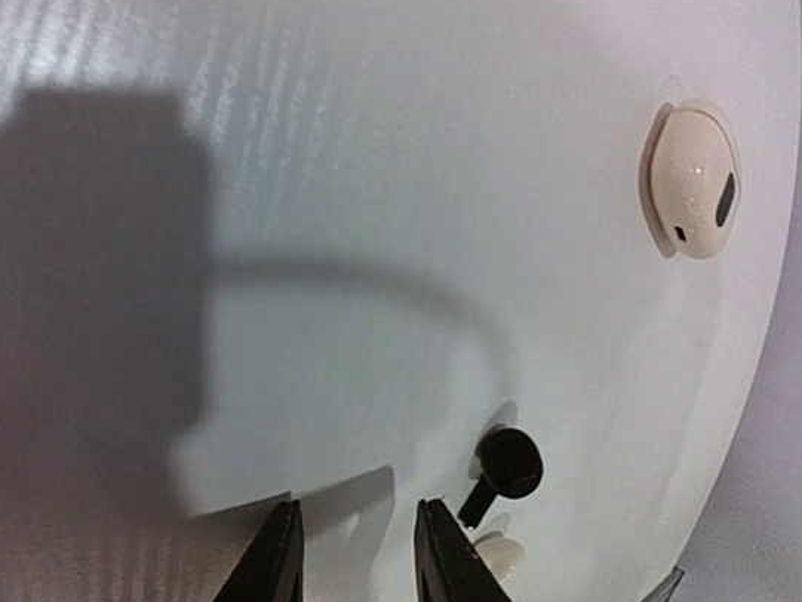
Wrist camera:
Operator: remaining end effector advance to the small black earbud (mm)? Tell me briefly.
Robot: The small black earbud is 20 mm ahead.
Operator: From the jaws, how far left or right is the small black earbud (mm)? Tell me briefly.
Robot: Probably 39 mm right.
